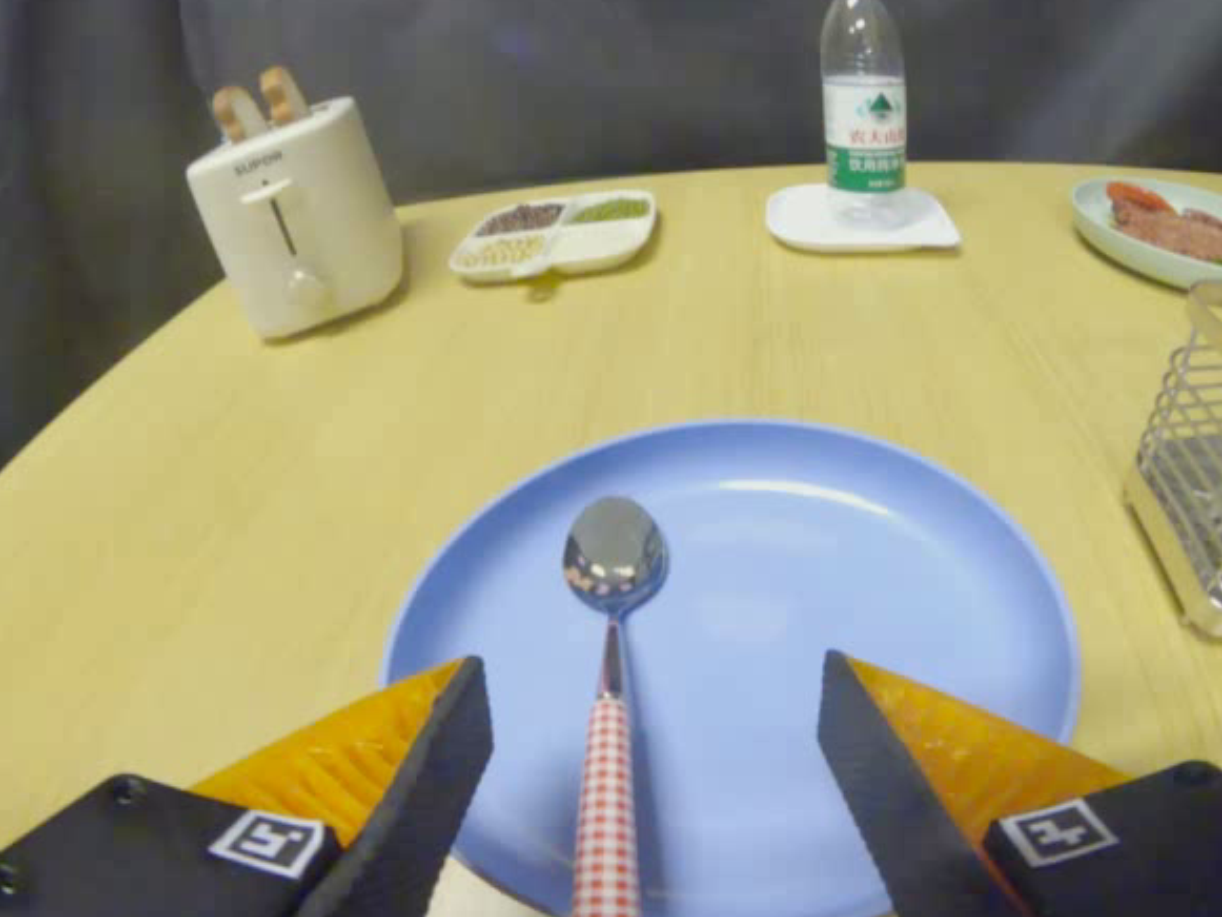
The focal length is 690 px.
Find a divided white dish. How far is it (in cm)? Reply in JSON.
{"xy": [554, 236], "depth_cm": 52.4}
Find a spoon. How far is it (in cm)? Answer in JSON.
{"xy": [608, 709], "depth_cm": 16.9}
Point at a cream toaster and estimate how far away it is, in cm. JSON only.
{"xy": [295, 215], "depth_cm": 42.0}
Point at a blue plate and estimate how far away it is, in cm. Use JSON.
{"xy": [863, 604], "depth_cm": 21.3}
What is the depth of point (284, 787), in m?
0.08
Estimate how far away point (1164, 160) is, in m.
0.65
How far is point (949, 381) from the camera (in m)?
0.32
